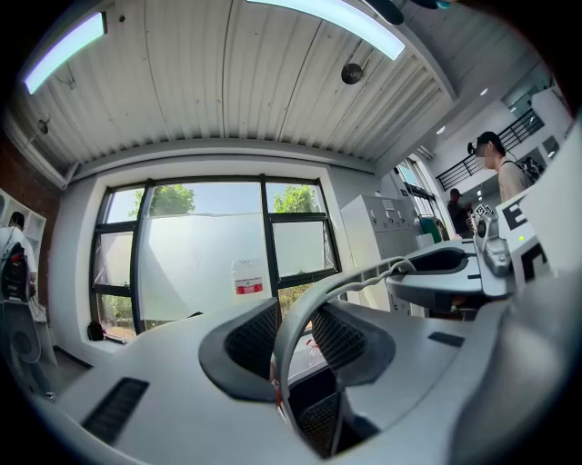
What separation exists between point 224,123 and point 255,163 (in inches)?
24.78

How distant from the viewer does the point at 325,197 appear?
6.740ft

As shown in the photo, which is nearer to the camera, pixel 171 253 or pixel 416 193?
pixel 171 253

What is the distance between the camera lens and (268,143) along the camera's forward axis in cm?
165.0

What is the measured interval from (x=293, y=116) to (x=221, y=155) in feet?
3.331

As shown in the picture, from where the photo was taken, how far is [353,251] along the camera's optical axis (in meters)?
1.550

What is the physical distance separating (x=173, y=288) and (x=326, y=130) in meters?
2.771

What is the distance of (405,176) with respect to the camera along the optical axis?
348.6 centimetres

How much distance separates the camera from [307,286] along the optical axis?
1632 millimetres

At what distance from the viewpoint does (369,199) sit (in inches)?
55.07

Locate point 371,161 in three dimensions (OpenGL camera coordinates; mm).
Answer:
(1553, 1348, -2296)

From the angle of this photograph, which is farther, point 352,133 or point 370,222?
point 352,133

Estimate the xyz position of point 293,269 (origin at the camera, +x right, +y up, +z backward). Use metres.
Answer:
(0.018, -0.487, -1.657)

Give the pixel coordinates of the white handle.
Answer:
(299, 318)

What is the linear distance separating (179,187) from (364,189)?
2.824 meters

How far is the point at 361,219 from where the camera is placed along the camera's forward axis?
1.403 meters

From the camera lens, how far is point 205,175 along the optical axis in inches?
65.28

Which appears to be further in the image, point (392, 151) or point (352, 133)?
point (392, 151)
